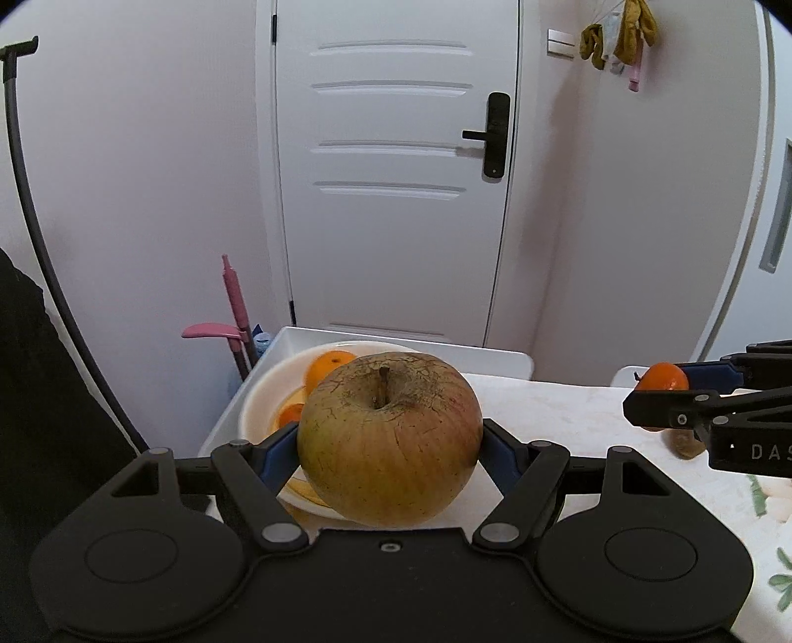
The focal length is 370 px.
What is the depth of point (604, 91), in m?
0.651
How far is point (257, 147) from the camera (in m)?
1.065
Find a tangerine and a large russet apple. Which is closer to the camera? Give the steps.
Tangerine: pixel (663, 378), depth: about 15.0 cm
Large russet apple: pixel (390, 437), depth: about 11.0 cm
Depths: 11.0 < 15.0
Closer: large russet apple
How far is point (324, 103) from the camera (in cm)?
98.8
